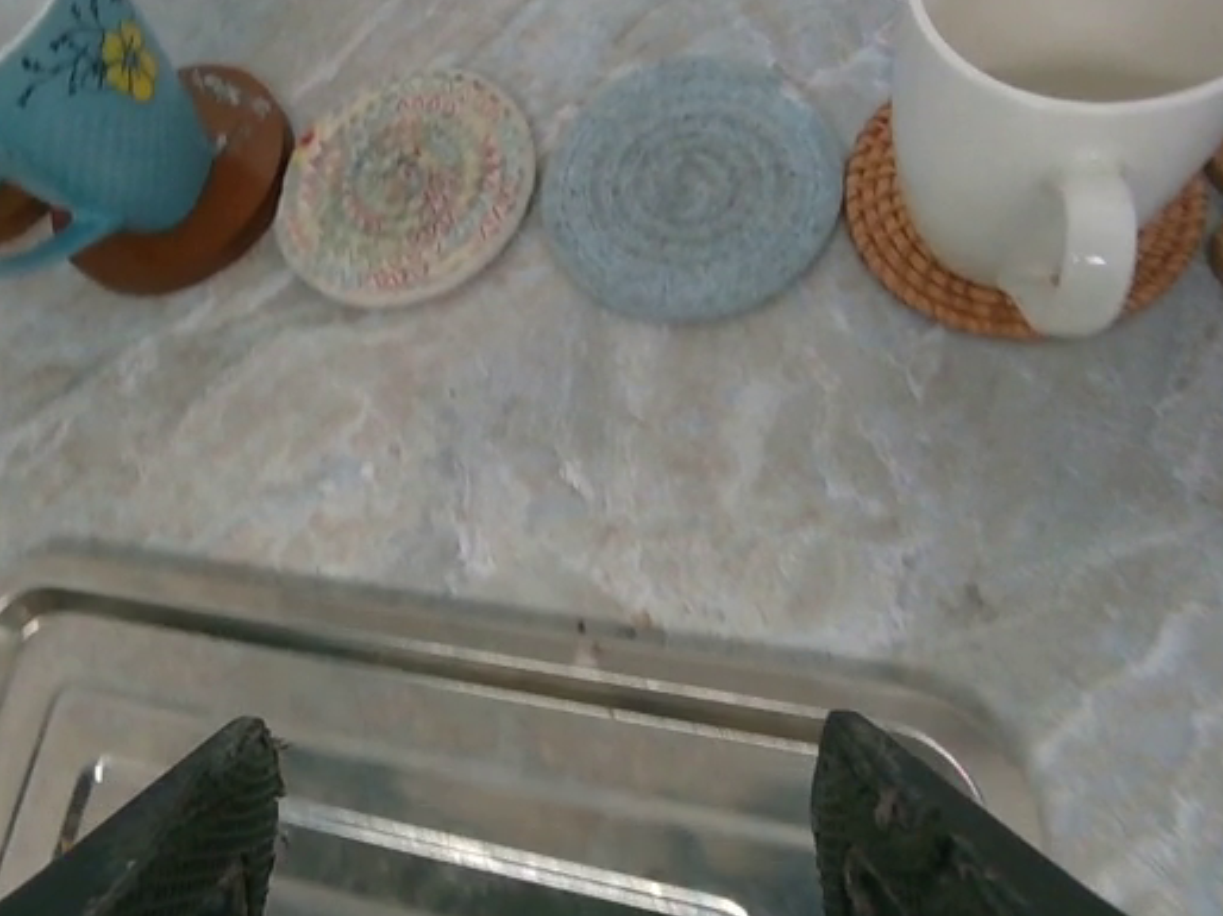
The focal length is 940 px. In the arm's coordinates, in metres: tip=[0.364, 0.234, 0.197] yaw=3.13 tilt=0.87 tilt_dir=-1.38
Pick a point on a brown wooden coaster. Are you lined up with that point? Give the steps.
Brown wooden coaster: at (243, 115)
Where the gripper would land if it went straight down: (700, 796)
Gap right in the image ≈ -0.169 m
Gap up in the image ≈ 0.264 m
Image right, in the arm's axes = (cos(yaw), sin(yaw)) = (cos(3.13), sin(3.13)) = (-1.000, 0.012)
Image up, in the arm's axes = (-sin(yaw), cos(yaw)) = (-0.012, -1.000)
Move = gap right × image right + gap up × image up = -0.169 × (-1.000, 0.012) + 0.264 × (-0.012, -1.000) = (0.166, -0.266) m
Goal = tip + move = (0.364, 0.234) + (0.166, -0.266) = (0.530, -0.032) m
Distance to move = √(0.166² + (-0.266)²) = 0.314 m
Lined up (within 0.02 m)? 0.314 ≥ 0.02, so no
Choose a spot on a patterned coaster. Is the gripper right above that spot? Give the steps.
Patterned coaster: at (693, 179)
Where the gripper would land if it went straight down: (700, 796)
Gap right in the image ≈ 0.013 m
Gap up in the image ≈ 0.202 m
Image right, in the arm's axes = (cos(yaw), sin(yaw)) = (cos(3.13), sin(3.13)) = (-1.000, 0.012)
Image up, in the arm's axes = (-sin(yaw), cos(yaw)) = (-0.012, -1.000)
Move = gap right × image right + gap up × image up = 0.013 × (-1.000, 0.012) + 0.202 × (-0.012, -1.000) = (-0.015, -0.202) m
Goal = tip + move = (0.364, 0.234) + (-0.015, -0.202) = (0.349, 0.032) m
Distance to move = √((-0.015)² + (-0.202)²) = 0.203 m
Lined up (within 0.02 m)? 0.203 ≥ 0.02, so no
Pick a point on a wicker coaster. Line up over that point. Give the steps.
Wicker coaster: at (893, 255)
Where the gripper would land if it went straight down: (700, 796)
Gap right in the image ≈ 0.074 m
Gap up in the image ≈ 0.162 m
Image right, in the arm's axes = (cos(yaw), sin(yaw)) = (cos(3.13), sin(3.13)) = (-1.000, 0.012)
Image up, in the arm's axes = (-sin(yaw), cos(yaw)) = (-0.012, -1.000)
Move = gap right × image right + gap up × image up = 0.074 × (-1.000, 0.012) + 0.162 × (-0.012, -1.000) = (-0.076, -0.161) m
Goal = tip + move = (0.364, 0.234) + (-0.076, -0.161) = (0.288, 0.073) m
Distance to move = √((-0.076)² + (-0.161)²) = 0.178 m
Already lined up (within 0.02 m)? 0.178 ≥ 0.02, so no
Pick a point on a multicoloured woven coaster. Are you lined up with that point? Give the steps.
Multicoloured woven coaster: at (408, 186)
Where the gripper would land if it went straight down: (700, 796)
Gap right in the image ≈ -0.096 m
Gap up in the image ≈ 0.219 m
Image right, in the arm's axes = (cos(yaw), sin(yaw)) = (cos(3.13), sin(3.13)) = (-1.000, 0.012)
Image up, in the arm's axes = (-sin(yaw), cos(yaw)) = (-0.012, -1.000)
Move = gap right × image right + gap up × image up = -0.096 × (-1.000, 0.012) + 0.219 × (-0.012, -1.000) = (0.093, -0.220) m
Goal = tip + move = (0.364, 0.234) + (0.093, -0.220) = (0.457, 0.014) m
Distance to move = √(0.093² + (-0.220)²) = 0.239 m
Lined up (within 0.02 m)? 0.239 ≥ 0.02, so no
